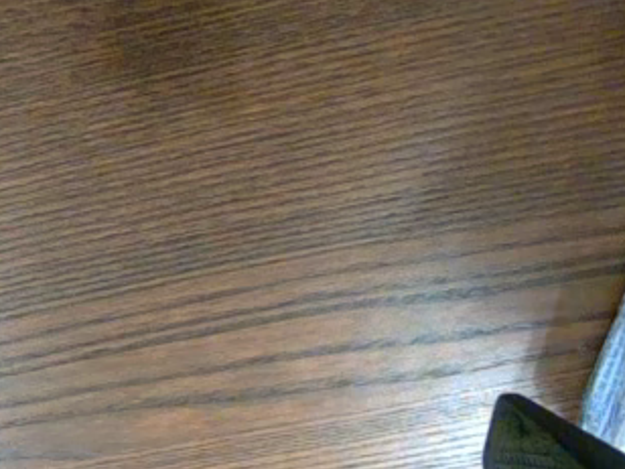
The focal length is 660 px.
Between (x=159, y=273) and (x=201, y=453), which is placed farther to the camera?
(x=201, y=453)

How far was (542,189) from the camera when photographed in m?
0.15

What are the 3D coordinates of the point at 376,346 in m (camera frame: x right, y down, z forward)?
(0.014, 0.026, 0.161)

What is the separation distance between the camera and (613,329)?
0.559 feet

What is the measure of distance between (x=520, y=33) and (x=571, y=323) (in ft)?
0.23

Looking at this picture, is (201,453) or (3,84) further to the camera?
(201,453)

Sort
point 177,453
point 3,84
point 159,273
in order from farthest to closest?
point 177,453 > point 159,273 > point 3,84

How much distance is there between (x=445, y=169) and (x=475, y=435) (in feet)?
0.24

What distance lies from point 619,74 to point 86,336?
12.5 cm

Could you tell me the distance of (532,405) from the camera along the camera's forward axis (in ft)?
0.31

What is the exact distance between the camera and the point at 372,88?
134mm

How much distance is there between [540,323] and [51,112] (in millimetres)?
121

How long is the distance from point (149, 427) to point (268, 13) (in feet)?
0.33

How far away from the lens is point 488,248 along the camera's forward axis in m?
0.16

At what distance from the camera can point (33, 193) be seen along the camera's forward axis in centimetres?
12.7

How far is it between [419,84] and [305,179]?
0.03 metres

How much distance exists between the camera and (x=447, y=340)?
16.4 cm

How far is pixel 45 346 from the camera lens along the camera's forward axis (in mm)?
142

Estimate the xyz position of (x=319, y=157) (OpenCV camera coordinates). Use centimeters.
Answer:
(0.1, -1.6, 13.8)

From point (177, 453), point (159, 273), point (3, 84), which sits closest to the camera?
point (3, 84)

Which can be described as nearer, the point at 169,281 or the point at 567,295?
the point at 169,281

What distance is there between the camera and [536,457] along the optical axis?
0.09m

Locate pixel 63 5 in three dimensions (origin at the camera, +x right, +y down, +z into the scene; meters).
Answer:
(-0.046, -0.042, 0.114)
